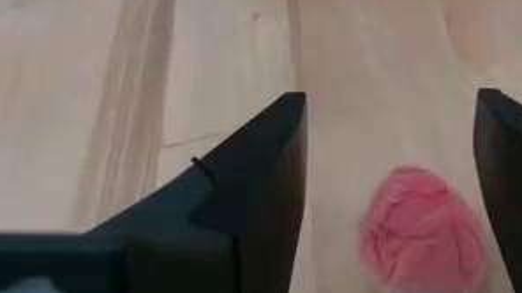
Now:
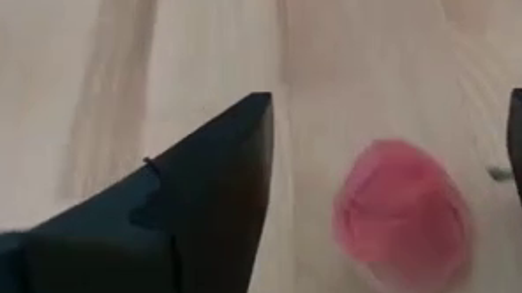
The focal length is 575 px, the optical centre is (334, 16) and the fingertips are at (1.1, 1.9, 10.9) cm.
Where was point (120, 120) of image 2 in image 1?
[136, 146]
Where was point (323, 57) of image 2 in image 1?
[337, 89]
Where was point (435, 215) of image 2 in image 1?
[457, 238]
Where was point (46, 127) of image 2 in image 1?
[61, 152]
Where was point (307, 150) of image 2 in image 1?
[325, 179]
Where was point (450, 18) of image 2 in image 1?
[458, 54]
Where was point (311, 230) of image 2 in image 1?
[332, 258]
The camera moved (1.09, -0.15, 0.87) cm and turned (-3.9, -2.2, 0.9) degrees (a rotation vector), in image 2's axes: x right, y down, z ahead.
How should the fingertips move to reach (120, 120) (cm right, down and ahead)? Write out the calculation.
In image 1: (136, 146)
Lens distortion: small
With the camera's turn undone = (136, 146) rotated by (3.9, 2.2, -0.9) degrees = (164, 107)
Parallax in x = 164 - 120 = 44 px
Pixels from centre = 164 - 334 = -170 px
Depth = (focal length * move right - pixels from centre * move ahead) / parallax = (575 * 1.09 - (-170) * 0.87) / 44 = (626.75 - (-147.9)) / 44 = 774.65 / 44 = 17.6 cm
Right of the camera = (x - centre x) * depth / focal length = (120 - 334) * 17.6 / 575 = -6.6 cm
Down from the camera = (y - centre y) * depth / focal length = (120 - 16) * 17.6 / 575 = 3.2 cm
Offset = (right, down, depth) - fingertips = (-6.6, 3.2, 17.6) - (1.1, 1.9, 10.9) = (-7.7, 1.3, 6.7) cm
Would the fingertips close on that exact spot? no
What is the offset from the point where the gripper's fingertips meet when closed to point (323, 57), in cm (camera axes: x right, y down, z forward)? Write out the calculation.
In image 1: (337, 89)
Lens distortion: small
With the camera's turn undone = (337, 89) rotated by (3.9, 2.2, -0.9) degrees = (360, 49)
Parallax in x = 360 - 323 = 37 px
Pixels from centre = 360 - 334 = 26 px
Depth = (focal length * move right - pixels from centre * move ahead) / parallax = (575 * 1.09 - 26 * 0.87) / 37 = (626.75 - 22.62) / 37 = 604.13 / 37 = 16.3 cm
Right of the camera = (x - centre x) * depth / focal length = (323 - 334) * 16.3 / 575 = -0.3 cm
Down from the camera = (y - centre y) * depth / focal length = (57 - 16) * 16.3 / 575 = 1.2 cm
Offset = (right, down, depth) - fingertips = (-0.3, 1.2, 16.3) - (1.1, 1.9, 10.9) = (-1.4, -0.7, 5.4) cm
Would the fingertips close on that exact spot? no
